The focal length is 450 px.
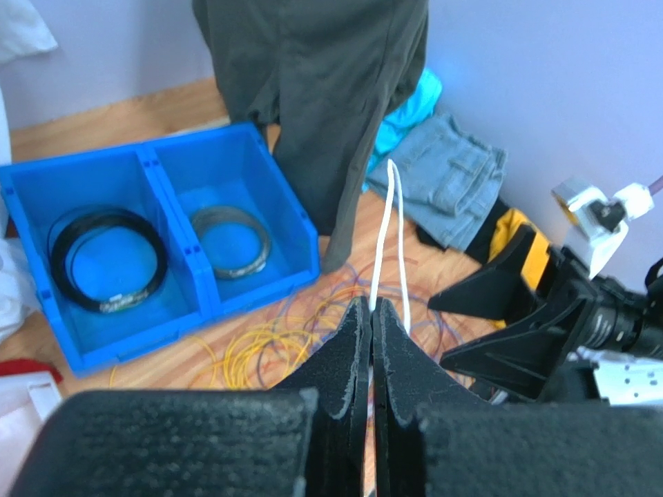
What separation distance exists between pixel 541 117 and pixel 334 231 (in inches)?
17.54

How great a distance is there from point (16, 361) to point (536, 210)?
82.5 centimetres

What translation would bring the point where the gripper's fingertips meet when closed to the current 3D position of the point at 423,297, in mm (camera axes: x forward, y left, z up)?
(563, -134, -59)

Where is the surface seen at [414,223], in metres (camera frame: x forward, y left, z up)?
(0.787, -0.148, 0.045)

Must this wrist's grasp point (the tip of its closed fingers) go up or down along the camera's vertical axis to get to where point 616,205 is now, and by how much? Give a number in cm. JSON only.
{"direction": "up", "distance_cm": 5.2}

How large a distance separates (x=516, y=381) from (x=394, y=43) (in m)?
0.315

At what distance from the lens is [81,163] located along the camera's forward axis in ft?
1.861

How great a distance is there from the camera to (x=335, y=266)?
629mm

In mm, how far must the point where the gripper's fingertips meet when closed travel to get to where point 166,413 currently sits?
118

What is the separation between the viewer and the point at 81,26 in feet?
2.095

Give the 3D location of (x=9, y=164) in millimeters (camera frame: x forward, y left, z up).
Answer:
(544, 364, 95)

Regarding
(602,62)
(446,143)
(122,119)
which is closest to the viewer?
(602,62)

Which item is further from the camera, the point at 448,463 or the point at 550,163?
the point at 550,163

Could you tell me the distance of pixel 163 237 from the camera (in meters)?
0.611

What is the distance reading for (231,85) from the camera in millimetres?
690

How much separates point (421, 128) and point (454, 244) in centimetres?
24.1

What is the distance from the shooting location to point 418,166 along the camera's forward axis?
800 millimetres

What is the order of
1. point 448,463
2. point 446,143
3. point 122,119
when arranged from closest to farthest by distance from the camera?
point 448,463 → point 122,119 → point 446,143

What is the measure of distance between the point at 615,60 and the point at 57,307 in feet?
2.546

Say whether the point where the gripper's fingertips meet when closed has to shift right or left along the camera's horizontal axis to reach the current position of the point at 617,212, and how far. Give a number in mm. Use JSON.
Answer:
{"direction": "right", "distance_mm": 192}

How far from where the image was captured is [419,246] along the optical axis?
30.10 inches

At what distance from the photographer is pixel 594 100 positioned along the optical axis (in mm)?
662

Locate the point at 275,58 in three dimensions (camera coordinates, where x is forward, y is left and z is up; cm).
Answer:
(58.8, 7.1, 24.5)

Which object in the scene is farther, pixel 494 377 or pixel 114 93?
pixel 114 93

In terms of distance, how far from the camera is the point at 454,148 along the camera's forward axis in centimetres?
81.1

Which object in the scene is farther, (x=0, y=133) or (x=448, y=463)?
(x=0, y=133)

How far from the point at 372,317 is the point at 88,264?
585mm
